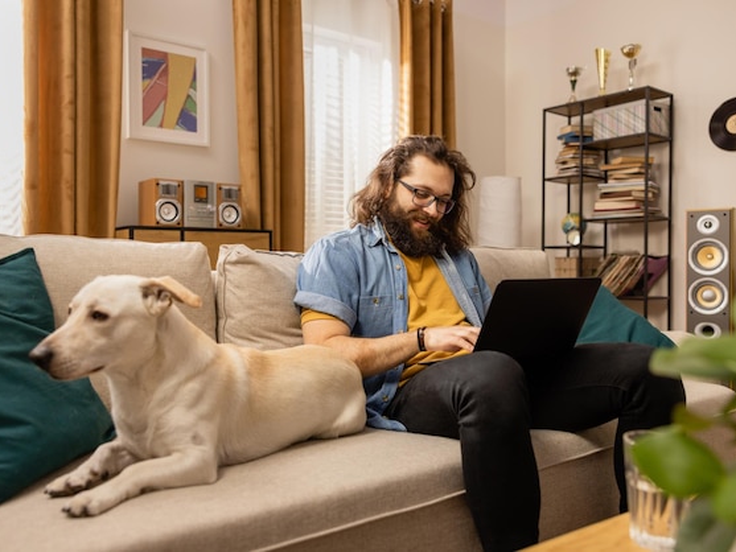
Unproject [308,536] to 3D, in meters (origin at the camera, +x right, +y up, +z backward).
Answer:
(-0.10, -0.45, -1.22)

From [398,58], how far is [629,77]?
147 cm

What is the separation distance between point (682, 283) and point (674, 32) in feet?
4.99

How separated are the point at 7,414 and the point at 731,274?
352 cm

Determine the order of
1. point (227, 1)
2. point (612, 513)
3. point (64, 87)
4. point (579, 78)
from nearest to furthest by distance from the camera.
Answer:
point (612, 513) → point (64, 87) → point (227, 1) → point (579, 78)

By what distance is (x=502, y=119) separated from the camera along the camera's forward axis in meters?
5.40

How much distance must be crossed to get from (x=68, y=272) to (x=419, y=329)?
830mm

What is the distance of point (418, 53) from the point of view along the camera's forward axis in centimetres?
468

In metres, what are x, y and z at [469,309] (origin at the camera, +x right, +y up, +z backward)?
(0.29, -0.10, -2.05)

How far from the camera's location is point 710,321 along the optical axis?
12.5 ft

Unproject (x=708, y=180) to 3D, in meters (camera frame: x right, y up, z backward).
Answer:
(1.99, 0.56, -4.19)

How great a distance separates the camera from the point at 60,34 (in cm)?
331

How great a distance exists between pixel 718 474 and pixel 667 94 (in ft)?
14.6

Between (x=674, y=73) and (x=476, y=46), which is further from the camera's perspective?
(x=476, y=46)

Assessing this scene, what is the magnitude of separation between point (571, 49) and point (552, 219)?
117 centimetres

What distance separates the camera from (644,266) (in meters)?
4.28

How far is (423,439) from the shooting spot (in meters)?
1.63

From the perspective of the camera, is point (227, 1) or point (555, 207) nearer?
point (227, 1)

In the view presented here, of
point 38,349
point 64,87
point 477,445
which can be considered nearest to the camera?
point 38,349

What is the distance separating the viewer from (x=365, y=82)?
4586 millimetres

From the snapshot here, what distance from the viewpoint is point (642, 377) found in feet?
5.57

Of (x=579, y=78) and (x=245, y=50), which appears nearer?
(x=245, y=50)

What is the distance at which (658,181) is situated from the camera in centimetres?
445
